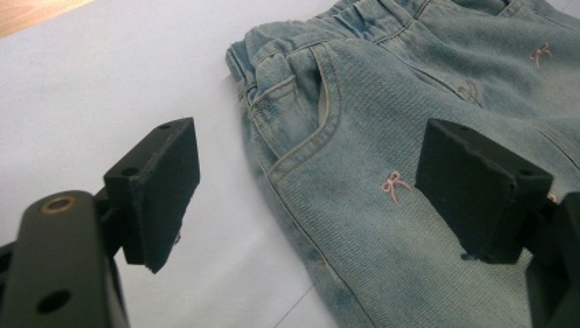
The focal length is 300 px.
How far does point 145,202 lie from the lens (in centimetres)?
7.3

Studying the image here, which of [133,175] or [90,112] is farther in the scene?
[90,112]

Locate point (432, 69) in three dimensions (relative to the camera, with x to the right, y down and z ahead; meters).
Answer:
(0.115, -0.077, 0.238)

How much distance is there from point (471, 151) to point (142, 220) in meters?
0.088

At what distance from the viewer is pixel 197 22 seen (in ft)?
0.859

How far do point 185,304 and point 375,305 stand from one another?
0.346ft

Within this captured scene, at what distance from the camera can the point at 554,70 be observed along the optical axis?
0.268 metres

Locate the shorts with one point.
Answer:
[412,170]

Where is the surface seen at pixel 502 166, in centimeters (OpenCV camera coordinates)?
(5.3, 0.1, 7.4)

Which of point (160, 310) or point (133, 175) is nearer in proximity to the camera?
point (133, 175)

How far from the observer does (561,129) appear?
224 millimetres

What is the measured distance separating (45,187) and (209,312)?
12.9 centimetres

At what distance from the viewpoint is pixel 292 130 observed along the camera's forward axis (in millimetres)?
193

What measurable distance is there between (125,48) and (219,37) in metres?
0.077

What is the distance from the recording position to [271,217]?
7.38 inches

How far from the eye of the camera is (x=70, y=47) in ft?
0.780

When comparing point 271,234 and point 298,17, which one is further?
point 298,17

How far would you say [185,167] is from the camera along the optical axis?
0.317ft
